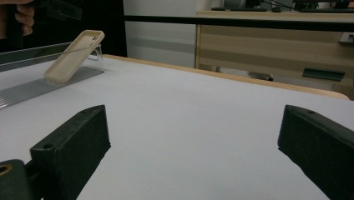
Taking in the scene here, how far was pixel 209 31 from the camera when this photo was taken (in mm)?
1459

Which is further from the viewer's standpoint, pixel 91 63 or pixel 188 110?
pixel 91 63

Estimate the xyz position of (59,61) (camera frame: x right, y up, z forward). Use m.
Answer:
(-0.252, 0.083, 0.389)

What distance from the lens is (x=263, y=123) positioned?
0.280 meters

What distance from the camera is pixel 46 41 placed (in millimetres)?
1023

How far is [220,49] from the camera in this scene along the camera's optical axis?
1.484 meters

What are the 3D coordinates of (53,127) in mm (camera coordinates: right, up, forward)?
(-184, -41, 270)

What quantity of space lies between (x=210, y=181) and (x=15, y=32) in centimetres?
43.9

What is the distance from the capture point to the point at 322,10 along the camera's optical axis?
4.089 ft

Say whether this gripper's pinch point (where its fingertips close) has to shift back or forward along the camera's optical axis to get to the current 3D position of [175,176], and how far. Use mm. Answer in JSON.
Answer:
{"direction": "forward", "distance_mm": 81}

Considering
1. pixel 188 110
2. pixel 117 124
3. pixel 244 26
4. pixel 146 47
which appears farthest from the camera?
pixel 146 47

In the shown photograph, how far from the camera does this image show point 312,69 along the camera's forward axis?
1.235 metres

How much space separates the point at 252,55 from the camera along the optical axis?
138.8 centimetres

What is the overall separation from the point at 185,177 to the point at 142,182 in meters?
0.045

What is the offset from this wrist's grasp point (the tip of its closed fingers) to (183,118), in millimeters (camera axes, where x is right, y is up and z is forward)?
(2, -24, 180)

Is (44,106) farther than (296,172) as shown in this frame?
Yes

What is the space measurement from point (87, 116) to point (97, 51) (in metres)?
0.433

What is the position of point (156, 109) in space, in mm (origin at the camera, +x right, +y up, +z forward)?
(-35, -17, 317)

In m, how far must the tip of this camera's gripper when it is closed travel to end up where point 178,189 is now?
0.106

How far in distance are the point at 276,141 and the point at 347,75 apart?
1345 mm

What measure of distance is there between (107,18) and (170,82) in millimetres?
1202

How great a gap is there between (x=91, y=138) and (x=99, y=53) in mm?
437

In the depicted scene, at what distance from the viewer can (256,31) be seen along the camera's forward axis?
1.298 metres

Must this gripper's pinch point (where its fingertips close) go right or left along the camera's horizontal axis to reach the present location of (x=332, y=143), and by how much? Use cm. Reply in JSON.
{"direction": "right", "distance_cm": 5.2}

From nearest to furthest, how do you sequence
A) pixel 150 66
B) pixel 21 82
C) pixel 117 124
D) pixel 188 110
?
pixel 117 124
pixel 188 110
pixel 21 82
pixel 150 66

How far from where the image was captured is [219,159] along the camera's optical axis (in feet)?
0.702

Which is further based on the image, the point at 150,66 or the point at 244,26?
the point at 244,26
